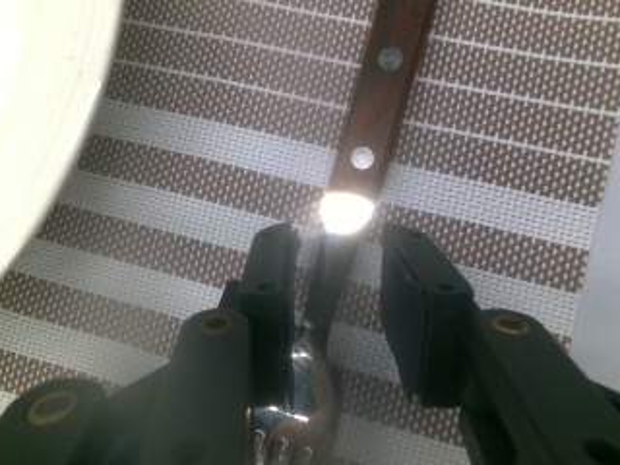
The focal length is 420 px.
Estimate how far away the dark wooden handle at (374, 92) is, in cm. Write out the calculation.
Real size ≈ 1.4 cm
Opposite edges: (356, 87), (406, 102)
Size in the image = √((406 - 356)² + (102 - 87)²) = 52 px
Depth = focal length × real size / size in the image = 420 × 1.4 / 52 = 11.3 cm
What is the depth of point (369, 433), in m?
0.109
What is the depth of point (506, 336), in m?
0.064
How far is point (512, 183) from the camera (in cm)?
10.9
